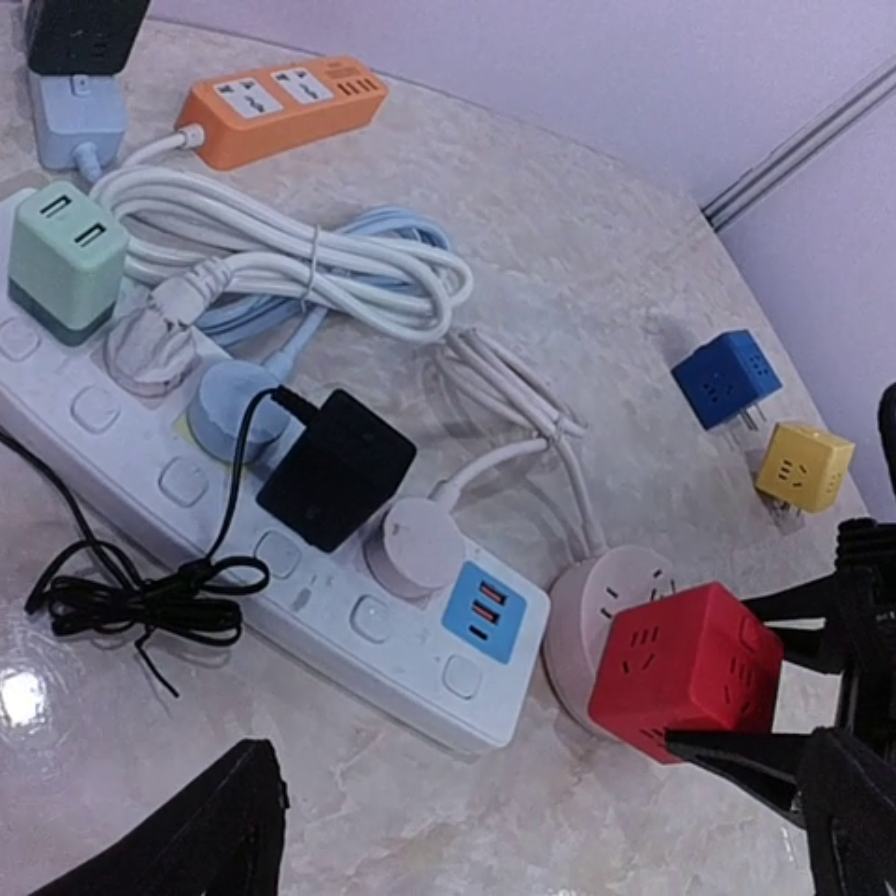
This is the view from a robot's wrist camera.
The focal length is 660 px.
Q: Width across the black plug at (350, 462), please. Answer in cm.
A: around 3.4 cm
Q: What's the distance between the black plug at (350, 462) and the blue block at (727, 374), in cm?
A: around 37.9 cm
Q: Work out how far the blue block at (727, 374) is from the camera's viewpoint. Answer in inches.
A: around 19.9 in
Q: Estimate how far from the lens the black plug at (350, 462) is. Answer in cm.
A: around 19.7 cm
